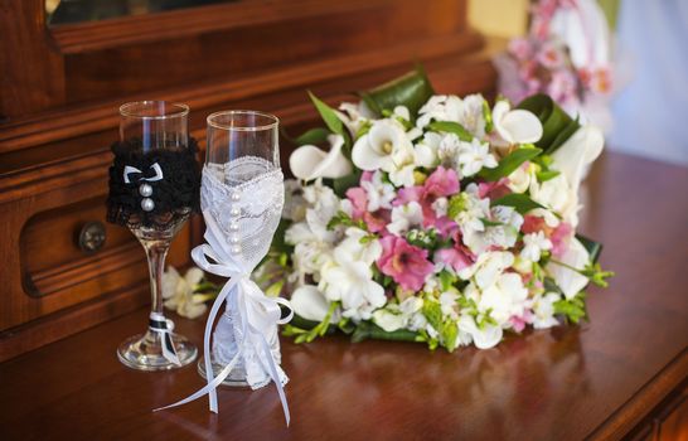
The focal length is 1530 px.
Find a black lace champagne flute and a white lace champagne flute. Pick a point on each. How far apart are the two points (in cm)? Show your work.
Black lace champagne flute: pixel (155, 212), depth ~ 114.9 cm
White lace champagne flute: pixel (243, 224), depth ~ 114.8 cm
Gap in the image plane ~ 6.7 cm
Depth gap = 114.9 - 114.8 = 0.1 cm
Total distance = sqrt(gap in the image plane**2 + depth gap**2) = sqrt(6.7**2 + 0.1**2) = 6.7 cm
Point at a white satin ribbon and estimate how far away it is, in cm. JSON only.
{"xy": [246, 315], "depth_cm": 117.0}
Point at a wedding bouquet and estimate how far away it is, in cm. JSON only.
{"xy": [434, 219], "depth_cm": 124.8}
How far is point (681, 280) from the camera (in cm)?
143.5
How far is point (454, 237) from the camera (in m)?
1.25
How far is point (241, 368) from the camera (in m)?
1.20
